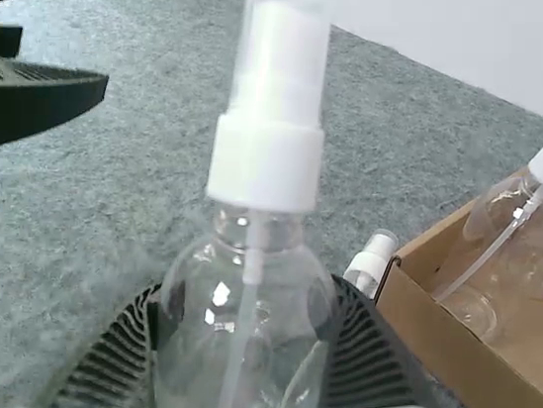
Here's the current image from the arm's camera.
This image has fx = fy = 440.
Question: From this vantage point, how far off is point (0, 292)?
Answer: 28.6 centimeters

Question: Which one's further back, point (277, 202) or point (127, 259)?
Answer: point (127, 259)

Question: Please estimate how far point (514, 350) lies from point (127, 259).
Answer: 27.5 centimeters

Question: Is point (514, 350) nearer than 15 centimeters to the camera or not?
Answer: no

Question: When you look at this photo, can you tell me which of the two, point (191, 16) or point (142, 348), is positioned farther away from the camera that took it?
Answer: point (191, 16)

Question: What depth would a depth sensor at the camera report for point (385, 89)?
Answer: 51.6 centimeters

